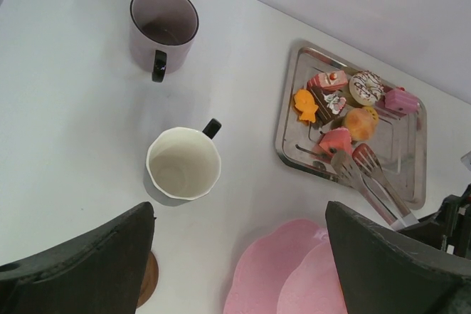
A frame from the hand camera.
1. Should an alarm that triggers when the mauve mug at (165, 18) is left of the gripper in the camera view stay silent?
no
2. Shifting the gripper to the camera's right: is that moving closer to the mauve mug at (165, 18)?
no
